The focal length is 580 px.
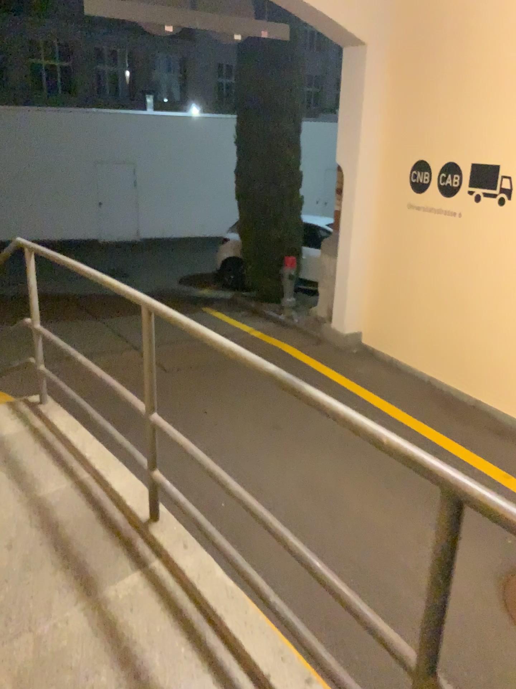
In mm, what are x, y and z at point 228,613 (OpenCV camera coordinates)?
(-94, 909, 1899)

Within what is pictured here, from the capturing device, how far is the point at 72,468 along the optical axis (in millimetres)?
2684

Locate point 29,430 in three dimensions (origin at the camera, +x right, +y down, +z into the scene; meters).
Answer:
(-1.19, 0.49, 3.02)

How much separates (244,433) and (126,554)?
279 cm

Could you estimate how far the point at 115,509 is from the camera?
240 cm

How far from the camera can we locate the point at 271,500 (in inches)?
160

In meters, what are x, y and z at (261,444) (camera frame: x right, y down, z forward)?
(0.03, 0.88, 4.76)

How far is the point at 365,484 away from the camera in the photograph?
418 centimetres

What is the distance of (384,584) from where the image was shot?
3.23 meters

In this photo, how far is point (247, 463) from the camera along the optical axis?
179 inches

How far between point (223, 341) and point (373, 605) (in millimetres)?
2137

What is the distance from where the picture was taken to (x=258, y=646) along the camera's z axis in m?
1.77

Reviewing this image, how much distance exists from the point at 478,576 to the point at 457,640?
22.3 inches

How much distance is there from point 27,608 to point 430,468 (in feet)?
4.98

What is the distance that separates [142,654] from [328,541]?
2.08 metres

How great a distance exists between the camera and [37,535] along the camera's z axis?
2230 mm

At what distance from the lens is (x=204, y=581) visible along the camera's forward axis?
2037mm
